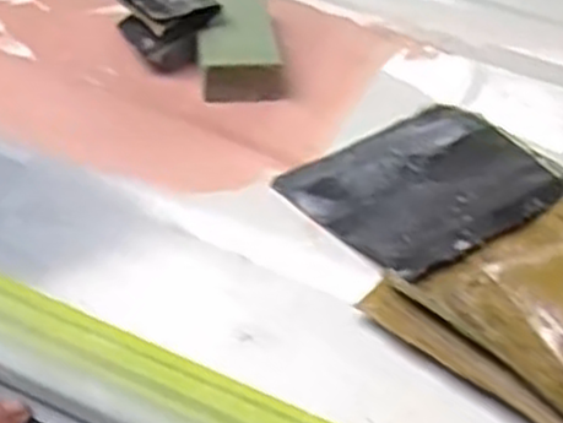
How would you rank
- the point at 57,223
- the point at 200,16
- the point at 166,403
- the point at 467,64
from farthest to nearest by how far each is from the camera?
the point at 467,64, the point at 200,16, the point at 57,223, the point at 166,403

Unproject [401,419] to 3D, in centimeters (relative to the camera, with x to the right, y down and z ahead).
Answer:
(5.7, 10.0, 45.5)

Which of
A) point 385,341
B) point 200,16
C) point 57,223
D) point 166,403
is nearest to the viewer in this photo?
point 166,403

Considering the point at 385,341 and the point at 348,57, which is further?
the point at 348,57

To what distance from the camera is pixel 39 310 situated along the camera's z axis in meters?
0.454

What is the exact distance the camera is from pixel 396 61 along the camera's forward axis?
65.7 cm

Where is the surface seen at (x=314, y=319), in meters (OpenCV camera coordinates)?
(0.017, 0.055, 0.485)

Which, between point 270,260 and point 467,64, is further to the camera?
point 467,64

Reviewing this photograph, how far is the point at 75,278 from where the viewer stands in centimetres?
51.2

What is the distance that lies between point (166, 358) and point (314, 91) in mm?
252

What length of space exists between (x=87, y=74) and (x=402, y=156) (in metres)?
0.215

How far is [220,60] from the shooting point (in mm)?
597

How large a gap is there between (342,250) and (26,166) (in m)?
0.195

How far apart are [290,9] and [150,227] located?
0.797 ft

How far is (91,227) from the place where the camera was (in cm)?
52.9

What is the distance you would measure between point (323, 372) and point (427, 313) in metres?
0.061

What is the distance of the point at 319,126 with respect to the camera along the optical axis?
61.3 cm

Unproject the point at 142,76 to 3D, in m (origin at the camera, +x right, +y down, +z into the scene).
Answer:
(-0.091, -0.089, 0.619)

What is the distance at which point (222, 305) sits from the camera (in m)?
0.490

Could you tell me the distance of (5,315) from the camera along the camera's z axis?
17.95 inches

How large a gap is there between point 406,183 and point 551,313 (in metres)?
0.110

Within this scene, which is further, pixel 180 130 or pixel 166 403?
pixel 180 130

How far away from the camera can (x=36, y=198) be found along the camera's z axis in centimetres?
53.8
